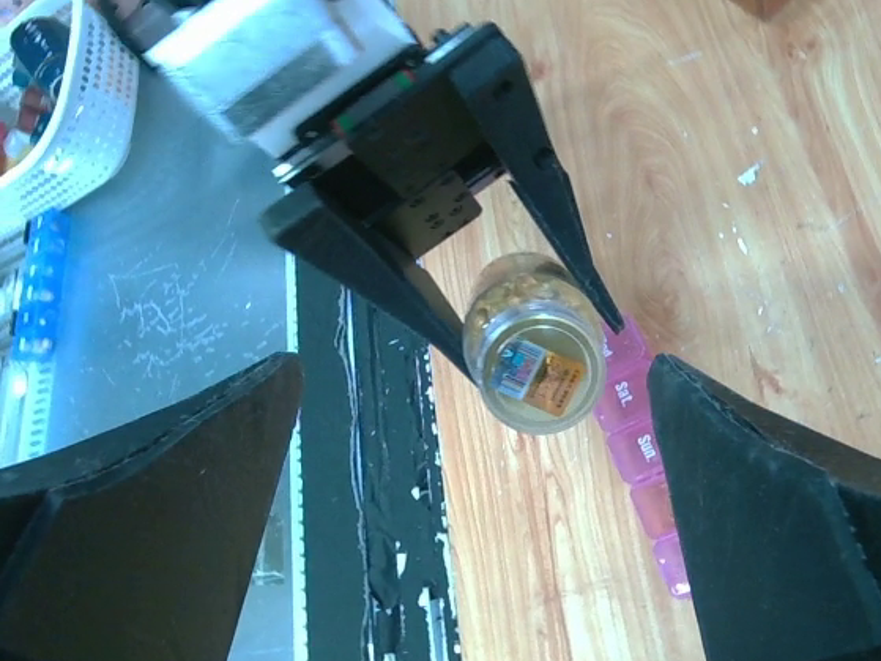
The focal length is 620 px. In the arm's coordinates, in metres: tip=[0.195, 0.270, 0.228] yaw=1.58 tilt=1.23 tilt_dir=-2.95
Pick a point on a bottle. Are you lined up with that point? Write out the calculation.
Bottle: at (530, 332)
Spot straight below the gripper: (540, 393)
Gap right in the image ≈ 0.000 m
Gap up in the image ≈ 0.017 m
Image right, in the arm's axes = (cos(yaw), sin(yaw)) = (cos(1.58), sin(1.58)) = (-0.009, 1.000)
Image up, in the arm's axes = (-sin(yaw), cos(yaw)) = (-1.000, -0.009)
Move = gap right × image right + gap up × image up = 0.000 × (-0.009, 1.000) + 0.017 × (-1.000, -0.009) = (-0.017, 0.000) m
Target = tip + move = (0.195, 0.270) + (-0.017, 0.000) = (0.178, 0.270) m
Distance to move = √((-0.017)² + 0.000²) = 0.017 m
Lined up (within 0.02 m)? 0.017 < 0.02, so yes
